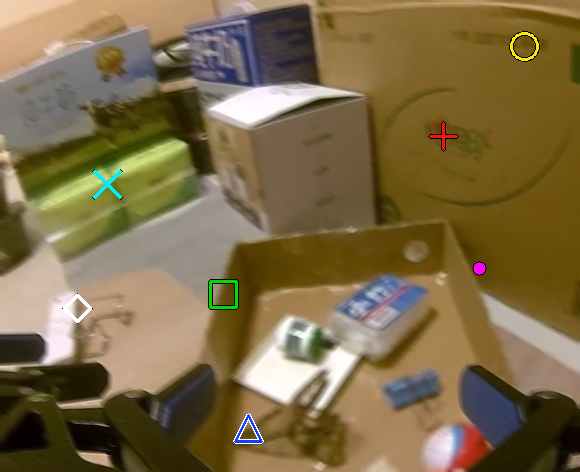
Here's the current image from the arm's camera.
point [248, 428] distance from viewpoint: 306 mm
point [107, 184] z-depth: 617 mm
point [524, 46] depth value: 257 mm
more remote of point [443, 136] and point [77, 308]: point [77, 308]
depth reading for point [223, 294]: 372 mm
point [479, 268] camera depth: 391 mm
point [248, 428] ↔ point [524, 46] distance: 352 mm
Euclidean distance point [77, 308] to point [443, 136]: 467 mm
